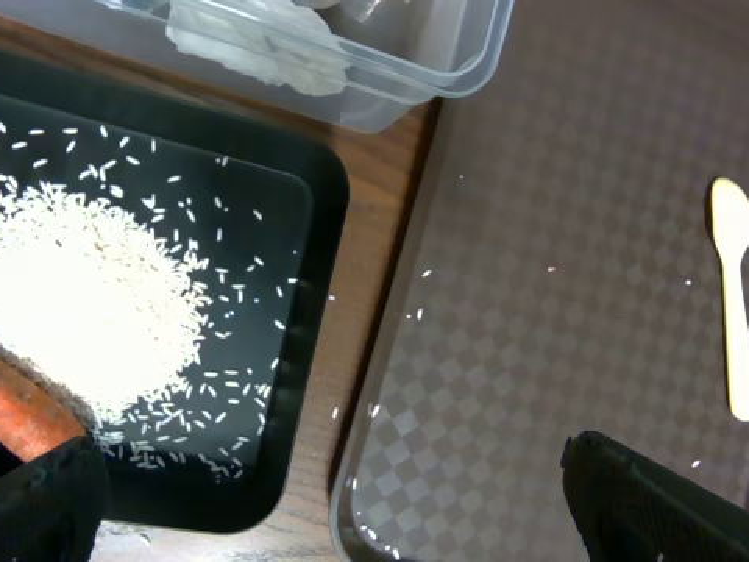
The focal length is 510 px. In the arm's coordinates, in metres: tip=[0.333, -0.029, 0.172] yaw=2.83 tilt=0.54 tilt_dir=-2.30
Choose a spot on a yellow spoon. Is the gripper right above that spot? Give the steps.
Yellow spoon: pixel (731, 205)
Spot straight below the gripper: (250, 355)
Gap right in the image ≈ 0.314 m
Gap up in the image ≈ 0.095 m
Image right, in the arm's axes = (cos(yaw), sin(yaw)) = (cos(2.83), sin(2.83)) = (-0.952, 0.307)
Image up, in the arm's axes = (-sin(yaw), cos(yaw)) = (-0.307, -0.952)
Move = gap right × image right + gap up × image up = 0.314 × (-0.952, 0.307) + 0.095 × (-0.307, -0.952) = (-0.328, 0.006) m
New position = tip + move = (0.333, -0.029) + (-0.328, 0.006) = (0.005, -0.023) m
Distance to move = √((-0.328)² + 0.006²) = 0.328 m
Lined up (within 0.02 m)? 0.328 ≥ 0.02, so no
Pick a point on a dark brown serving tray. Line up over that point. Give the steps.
Dark brown serving tray: pixel (651, 96)
Spot straight below the gripper: (250, 355)
Gap right in the image ≈ 0.253 m
Gap up in the image ≈ 0.163 m
Image right, in the arm's axes = (cos(yaw), sin(yaw)) = (cos(2.83), sin(2.83)) = (-0.952, 0.307)
Image up, in the arm's axes = (-sin(yaw), cos(yaw)) = (-0.307, -0.952)
Move = gap right × image right + gap up × image up = 0.253 × (-0.952, 0.307) + 0.163 × (-0.307, -0.952) = (-0.291, -0.078) m
New position = tip + move = (0.333, -0.029) + (-0.291, -0.078) = (0.042, -0.107) m
Distance to move = √((-0.291)² + (-0.078)²) = 0.301 m
Lined up before moving (within 0.02 m)? 0.301 ≥ 0.02, so no
